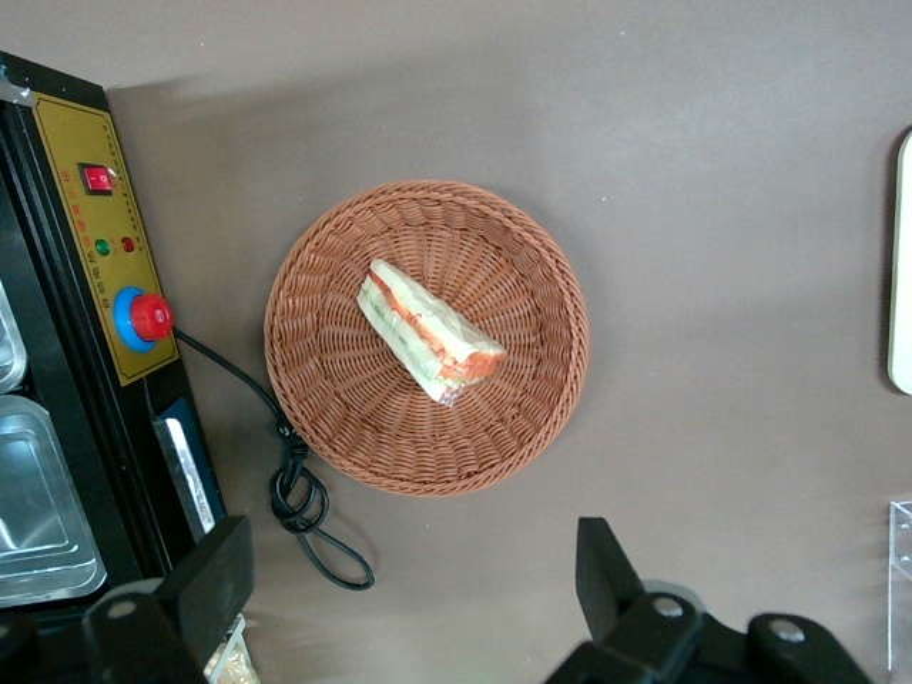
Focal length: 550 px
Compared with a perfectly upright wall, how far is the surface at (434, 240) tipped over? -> 81°
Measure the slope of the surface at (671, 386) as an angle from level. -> 0°
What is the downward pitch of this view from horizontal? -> 77°
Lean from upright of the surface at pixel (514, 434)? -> 32°
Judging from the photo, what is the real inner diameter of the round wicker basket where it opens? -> 27.3 centimeters
